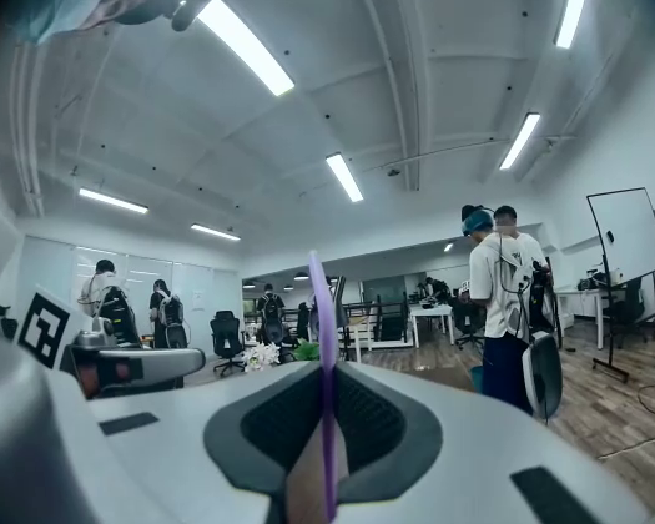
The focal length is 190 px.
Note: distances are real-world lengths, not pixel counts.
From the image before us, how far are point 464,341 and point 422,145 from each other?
10.967 ft

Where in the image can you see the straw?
(323, 333)

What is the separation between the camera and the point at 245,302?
206.63 inches

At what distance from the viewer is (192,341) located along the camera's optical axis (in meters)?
3.768

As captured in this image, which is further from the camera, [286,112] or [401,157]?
[401,157]

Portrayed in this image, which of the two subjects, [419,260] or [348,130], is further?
[419,260]

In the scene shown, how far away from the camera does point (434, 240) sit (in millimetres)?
3545

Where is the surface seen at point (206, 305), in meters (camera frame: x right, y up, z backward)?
(-3.145, -1.079, -4.359)

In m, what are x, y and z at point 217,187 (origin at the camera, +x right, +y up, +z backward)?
(-2.362, 1.618, -3.650)

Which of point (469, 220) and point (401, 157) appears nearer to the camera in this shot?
point (469, 220)

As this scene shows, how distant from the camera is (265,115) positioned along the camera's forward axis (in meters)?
2.242

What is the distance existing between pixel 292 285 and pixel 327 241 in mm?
1690

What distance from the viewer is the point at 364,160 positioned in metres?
3.215

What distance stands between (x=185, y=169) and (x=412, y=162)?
4167mm

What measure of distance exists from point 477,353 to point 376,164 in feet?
11.991

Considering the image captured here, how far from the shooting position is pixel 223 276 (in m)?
4.992

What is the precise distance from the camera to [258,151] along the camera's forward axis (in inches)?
114.10

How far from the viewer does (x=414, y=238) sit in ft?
12.224
